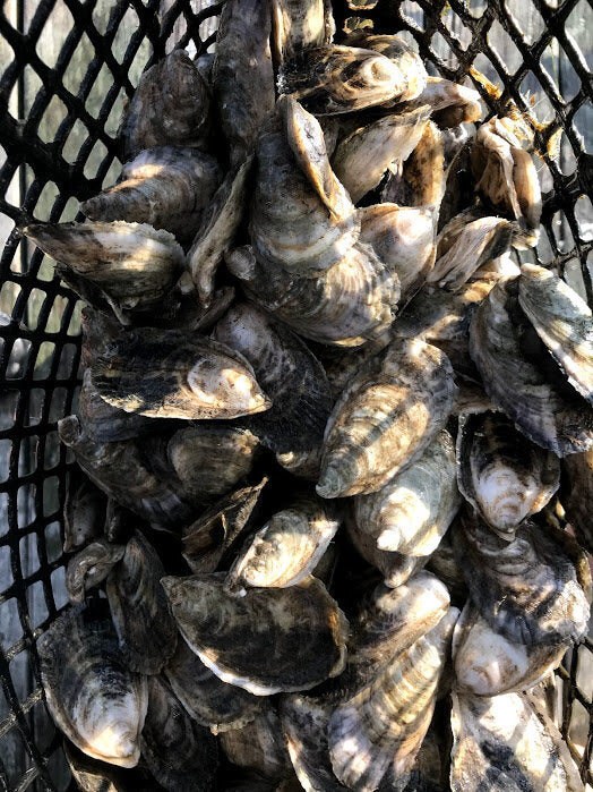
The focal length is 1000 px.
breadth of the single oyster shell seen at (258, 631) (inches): 1.7
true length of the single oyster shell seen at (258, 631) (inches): 2.9
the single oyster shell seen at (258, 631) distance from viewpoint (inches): 16.5
